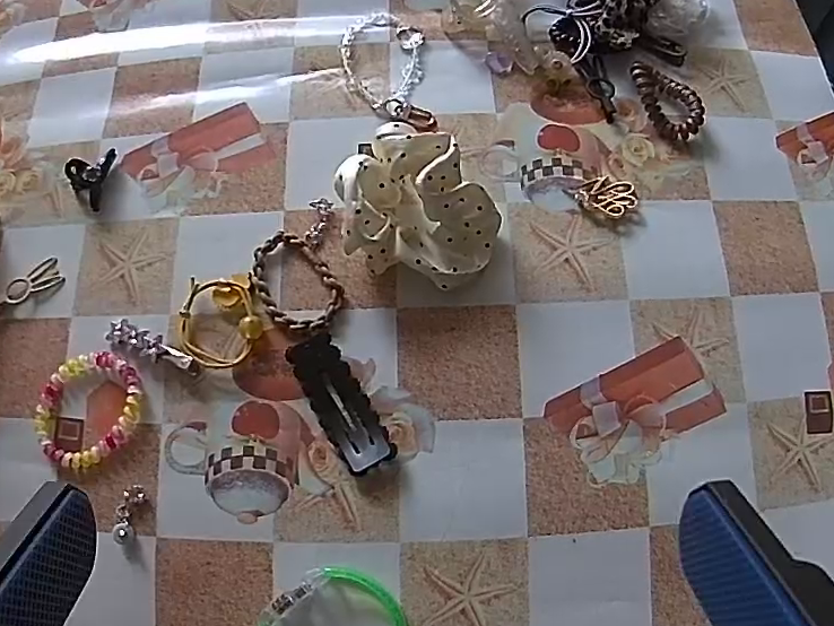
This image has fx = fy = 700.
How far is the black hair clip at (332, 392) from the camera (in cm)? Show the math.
Real size ≈ 7.9 cm
Endpoints: (303, 340), (375, 467)
Apparent size = √((375 - 303)² + (467 - 340)²) = 146 px
Depth = focal length · real size / apparent size = 700 · 7.9 / 146 = 37.9 cm
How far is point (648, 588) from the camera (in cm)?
32.3
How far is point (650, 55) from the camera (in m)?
0.436
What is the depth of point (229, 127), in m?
0.434
